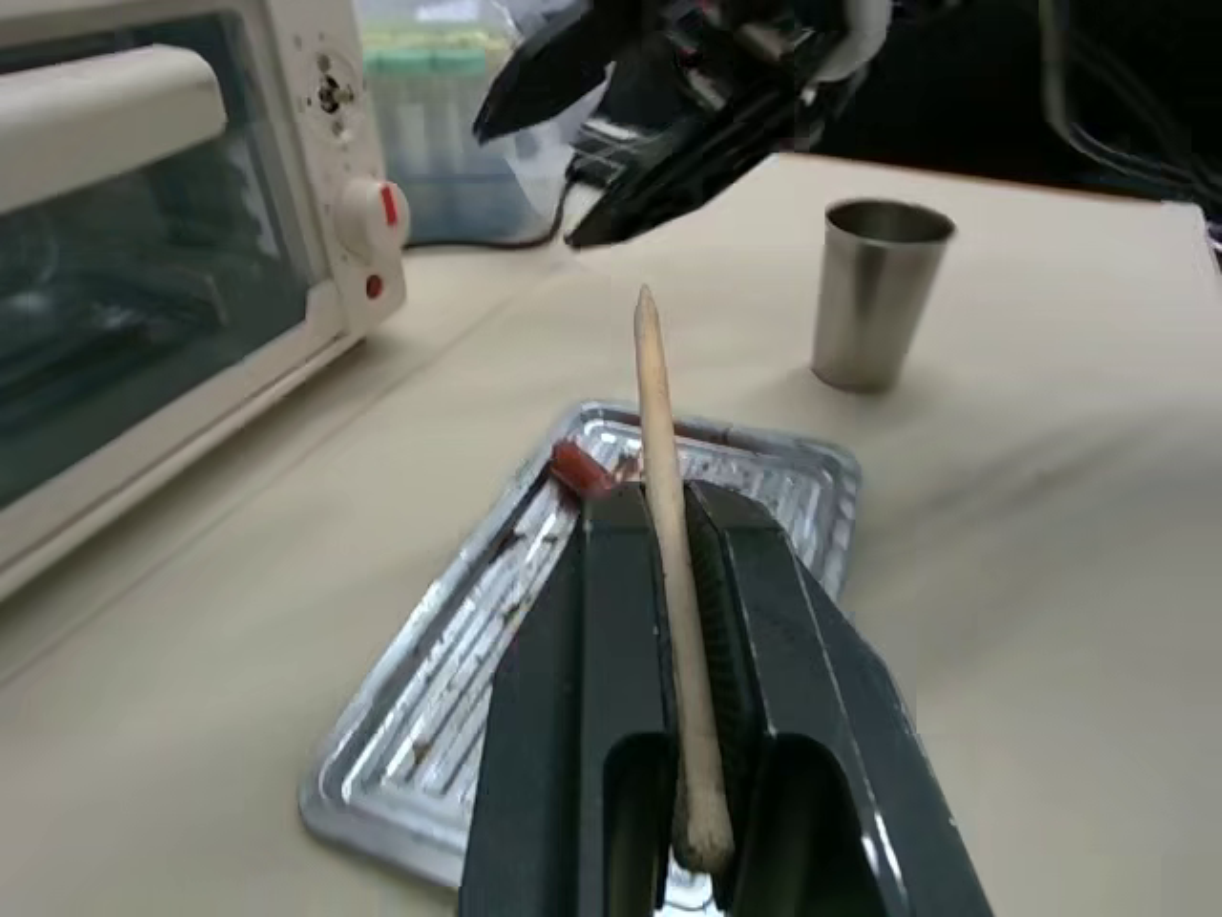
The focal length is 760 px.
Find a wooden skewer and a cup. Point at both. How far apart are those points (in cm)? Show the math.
Wooden skewer: at (701, 816), depth ≈ 6.4 cm
Cup: at (884, 247), depth ≈ 34.3 cm
Offset in the image plane ≈ 17.7 cm
Depth offset = 34.3 − 6.4 = 27.9 cm
Total distance = √(offset in the image plane² + depth offset²) = √(17.7² + 27.9²) = 33.0 cm
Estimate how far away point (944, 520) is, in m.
0.316
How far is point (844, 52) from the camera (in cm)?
22.9
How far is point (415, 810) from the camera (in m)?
0.215
